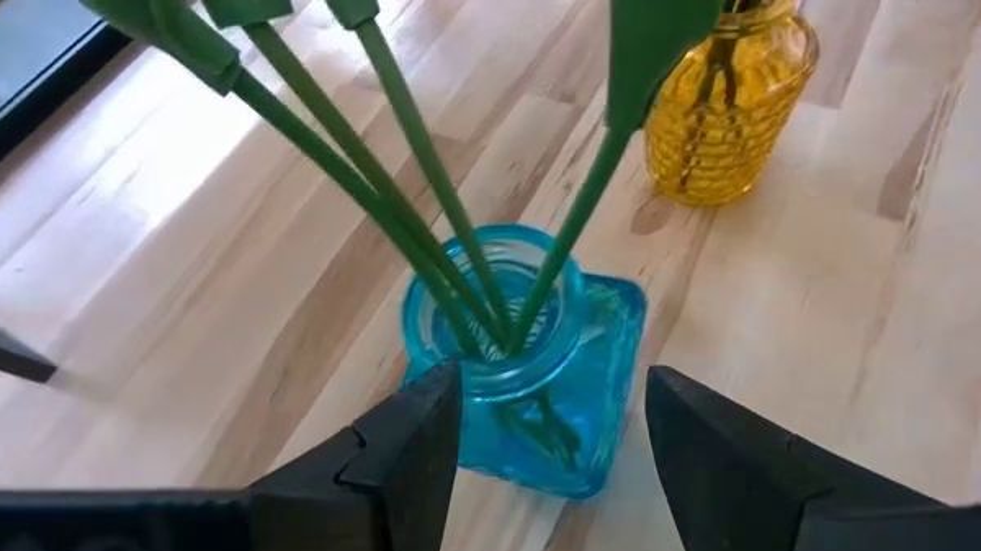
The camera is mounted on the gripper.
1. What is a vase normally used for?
A vase is normally used for holding and displaying flowers or stems.
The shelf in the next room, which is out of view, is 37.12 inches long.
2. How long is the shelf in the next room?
The shelf in the next room is 37.12 inches long.
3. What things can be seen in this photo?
There is a blue glass vase holding green stems, a yellow glass vase with stems in it, and the black jaws of a gripper.
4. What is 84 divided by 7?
It is 12.
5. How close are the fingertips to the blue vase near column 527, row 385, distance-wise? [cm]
1.3
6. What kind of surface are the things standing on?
They are standing on a light wooden surface with a visible plank pattern.
